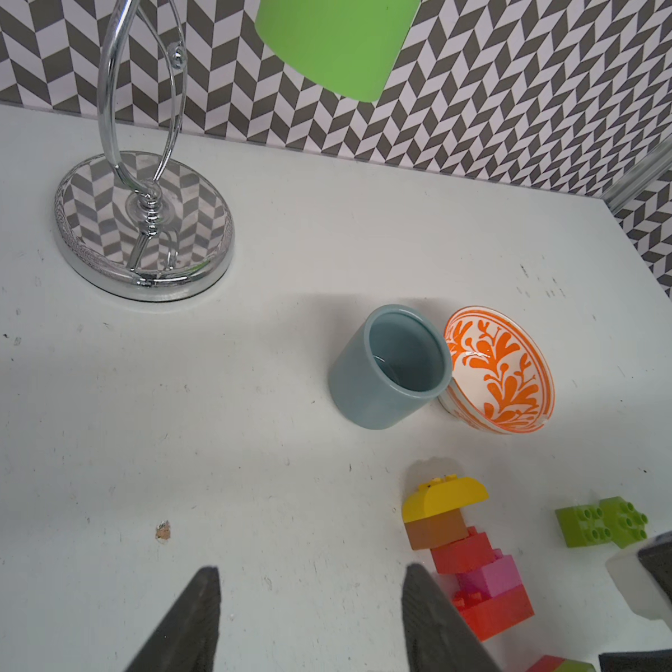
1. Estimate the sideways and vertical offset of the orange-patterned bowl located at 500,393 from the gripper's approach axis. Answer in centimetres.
Right by 20.2 centimetres, then down by 10.3 centimetres.
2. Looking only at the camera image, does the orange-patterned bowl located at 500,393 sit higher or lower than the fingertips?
Higher.
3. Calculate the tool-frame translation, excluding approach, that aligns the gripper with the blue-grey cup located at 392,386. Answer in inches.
Right by 2.7 inches, then down by 1.8 inches.
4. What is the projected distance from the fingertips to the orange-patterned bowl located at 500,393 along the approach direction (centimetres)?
Approximately 25.3 centimetres.
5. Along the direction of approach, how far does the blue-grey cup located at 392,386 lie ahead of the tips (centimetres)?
Approximately 16.6 centimetres.
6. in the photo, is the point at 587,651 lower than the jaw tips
Yes.
